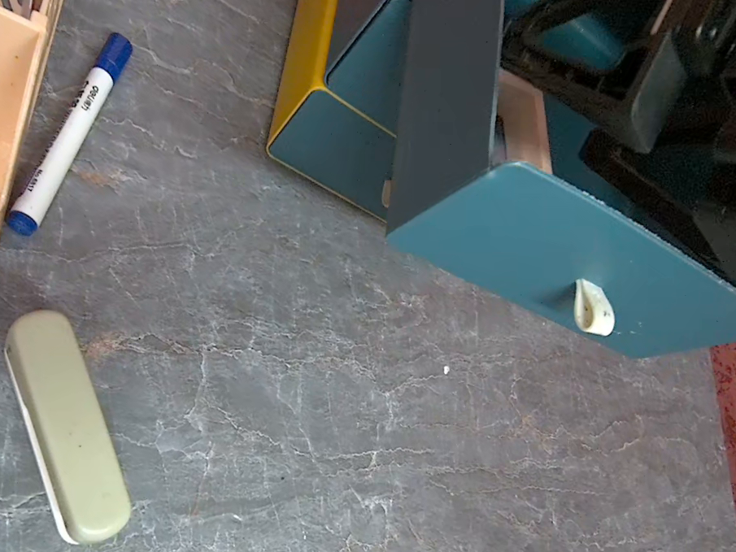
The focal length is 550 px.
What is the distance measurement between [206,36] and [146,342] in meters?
0.23

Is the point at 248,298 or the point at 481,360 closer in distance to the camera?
the point at 248,298

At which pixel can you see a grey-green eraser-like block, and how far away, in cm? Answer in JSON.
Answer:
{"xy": [66, 424], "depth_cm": 22.5}

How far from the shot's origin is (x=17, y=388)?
0.782 ft

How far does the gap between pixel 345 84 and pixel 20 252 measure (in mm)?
212

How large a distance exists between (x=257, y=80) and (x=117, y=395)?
257 millimetres

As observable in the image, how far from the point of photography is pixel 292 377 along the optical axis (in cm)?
35.9

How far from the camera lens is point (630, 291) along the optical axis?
0.27 m

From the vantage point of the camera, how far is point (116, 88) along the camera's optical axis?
0.35 m

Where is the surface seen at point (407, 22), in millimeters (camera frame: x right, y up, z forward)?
(18, 125, 319)

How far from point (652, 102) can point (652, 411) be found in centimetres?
53.6

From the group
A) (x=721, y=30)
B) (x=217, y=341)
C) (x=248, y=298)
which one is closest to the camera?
(x=721, y=30)

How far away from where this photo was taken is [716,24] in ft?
0.57

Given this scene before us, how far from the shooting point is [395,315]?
0.44m

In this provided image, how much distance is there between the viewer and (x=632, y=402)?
61.5cm

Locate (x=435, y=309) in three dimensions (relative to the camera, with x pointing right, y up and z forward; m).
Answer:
(0.052, -0.028, 0.471)

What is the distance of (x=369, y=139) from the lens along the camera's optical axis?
15.24 inches

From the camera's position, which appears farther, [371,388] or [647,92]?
[371,388]
